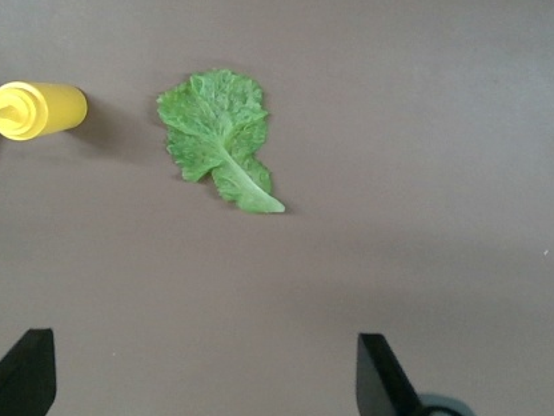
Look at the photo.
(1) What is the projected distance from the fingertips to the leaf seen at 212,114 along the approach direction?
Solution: 15 inches.
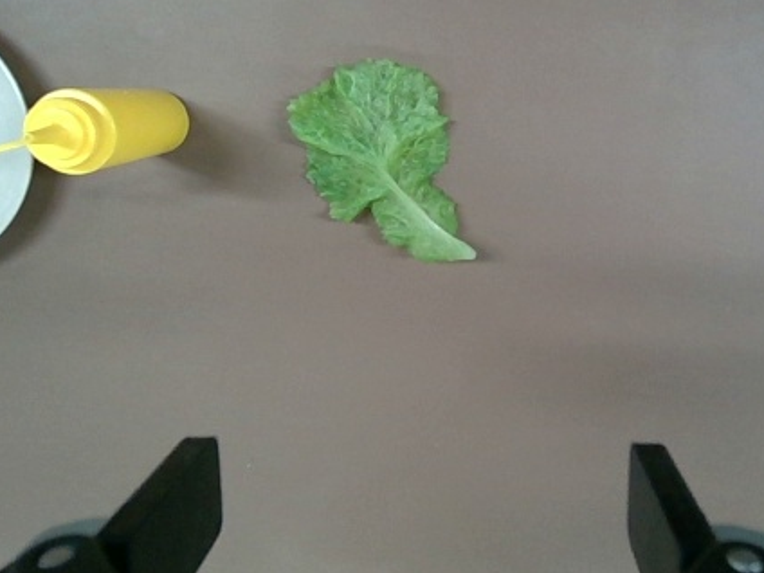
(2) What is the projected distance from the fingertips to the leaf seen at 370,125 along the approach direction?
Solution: 14 inches.
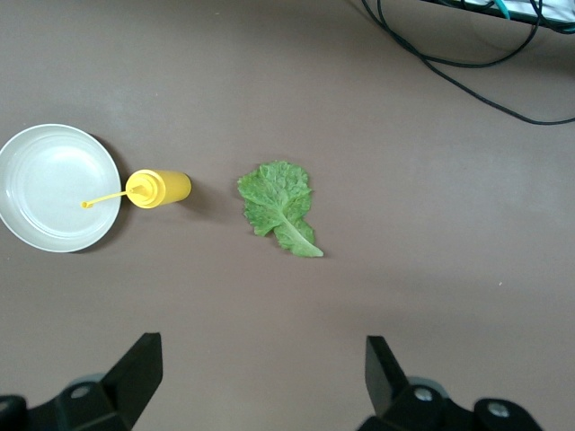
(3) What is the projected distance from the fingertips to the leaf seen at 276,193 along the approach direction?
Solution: 15 inches.
